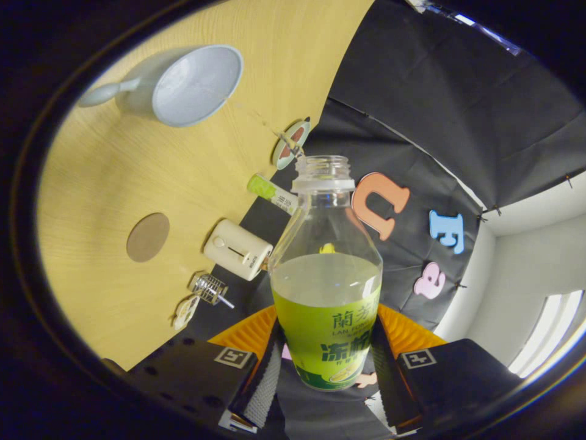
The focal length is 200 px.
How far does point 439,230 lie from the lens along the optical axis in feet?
2.926

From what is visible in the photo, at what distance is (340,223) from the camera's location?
9.6 cm

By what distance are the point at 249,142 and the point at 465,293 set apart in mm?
1626

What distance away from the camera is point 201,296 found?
1.980 feet

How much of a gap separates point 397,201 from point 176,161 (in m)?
0.945

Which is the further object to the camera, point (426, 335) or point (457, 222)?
point (457, 222)

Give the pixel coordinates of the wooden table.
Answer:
(99, 171)

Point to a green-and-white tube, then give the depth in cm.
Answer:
(271, 193), 56.7 cm

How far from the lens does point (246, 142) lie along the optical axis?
49.5 centimetres

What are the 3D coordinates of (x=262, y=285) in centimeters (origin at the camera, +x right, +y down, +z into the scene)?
(-14.1, 31.6, 79.1)

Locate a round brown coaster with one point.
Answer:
(148, 237)

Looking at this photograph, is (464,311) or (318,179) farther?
(464,311)

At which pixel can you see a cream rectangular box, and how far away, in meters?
(238, 249), 0.496 meters

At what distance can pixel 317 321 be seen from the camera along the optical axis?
3.40 inches

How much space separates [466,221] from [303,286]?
1386 millimetres

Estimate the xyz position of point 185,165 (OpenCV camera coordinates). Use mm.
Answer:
(-212, -117, 323)

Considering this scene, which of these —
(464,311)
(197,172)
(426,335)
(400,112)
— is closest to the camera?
(426,335)

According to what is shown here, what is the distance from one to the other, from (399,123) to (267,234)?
946 mm

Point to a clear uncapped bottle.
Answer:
(325,269)

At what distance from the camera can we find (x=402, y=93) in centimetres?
64.1

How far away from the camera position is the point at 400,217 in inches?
34.66

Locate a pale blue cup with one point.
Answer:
[194,84]

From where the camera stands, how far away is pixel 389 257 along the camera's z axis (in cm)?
85.8
